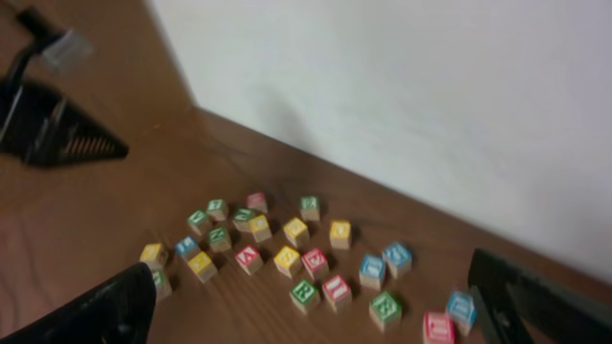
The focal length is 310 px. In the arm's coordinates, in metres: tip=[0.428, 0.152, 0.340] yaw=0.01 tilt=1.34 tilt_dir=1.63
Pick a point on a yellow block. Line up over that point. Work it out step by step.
Yellow block: pixel (288, 256)
Spot straight below the gripper: below the picture
Gap right in the picture ≈ -0.082 m
Gap up in the picture ≈ 0.240 m
Picture right, in the arm's axes = (cos(yaw), sin(yaw)) = (cos(0.01), sin(0.01)) = (1.000, 0.010)
Picture up, in the arm's axes = (-sin(yaw), cos(yaw)) = (-0.010, 1.000)
Move = gap right · picture right + gap up · picture up = -0.082 · (1.000, 0.010) + 0.240 · (-0.010, 1.000) = (-0.084, 0.239) m
New position = tip + move = (0.428, 0.152) + (-0.084, 0.239) = (0.344, 0.391) m
Length of the move = √((-0.084)² + 0.239²) = 0.253 m
Lined up to begin with (within 0.02 m)? 0.253 ≥ 0.02, so no
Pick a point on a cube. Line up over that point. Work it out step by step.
Cube: pixel (373, 264)
Spot straight below the gripper: below the picture
Gap right in the picture ≈ 0.043 m
Gap up in the picture ≈ 0.212 m
Picture right, in the arm's axes = (cos(yaw), sin(yaw)) = (cos(0.01), sin(0.01)) = (1.000, 0.010)
Picture up, in the arm's axes = (-sin(yaw), cos(yaw)) = (-0.010, 1.000)
Move = gap right · picture right + gap up · picture up = 0.043 · (1.000, 0.010) + 0.212 · (-0.010, 1.000) = (0.041, 0.212) m
New position = tip + move = (0.428, 0.152) + (0.041, 0.212) = (0.469, 0.364) m
Length of the move = √(0.041² + 0.212²) = 0.216 m
Lined up to begin with (within 0.02 m)? 0.216 ≥ 0.02, so no
